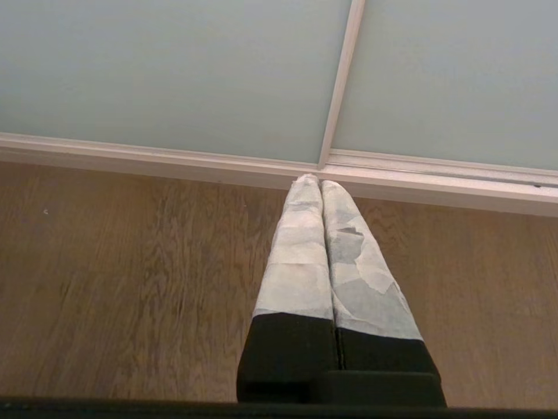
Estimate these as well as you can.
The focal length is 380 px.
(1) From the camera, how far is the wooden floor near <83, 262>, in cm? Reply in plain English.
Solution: The distance from the camera to the wooden floor near <83, 262> is 70.7 cm.
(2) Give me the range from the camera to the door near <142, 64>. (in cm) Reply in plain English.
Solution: The range from the camera to the door near <142, 64> is 55.0 cm.
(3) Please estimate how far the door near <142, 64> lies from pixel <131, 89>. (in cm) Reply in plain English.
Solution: From the door near <142, 64> to pixel <131, 89> it is 6.3 cm.
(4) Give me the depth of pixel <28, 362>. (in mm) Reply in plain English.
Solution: Relative to the camera, pixel <28, 362> sits at a depth of 628 mm.
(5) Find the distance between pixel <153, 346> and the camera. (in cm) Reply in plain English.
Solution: Along the camera's viewing axis, pixel <153, 346> is 64.5 cm out.
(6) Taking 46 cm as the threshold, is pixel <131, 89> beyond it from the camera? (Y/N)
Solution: Y.
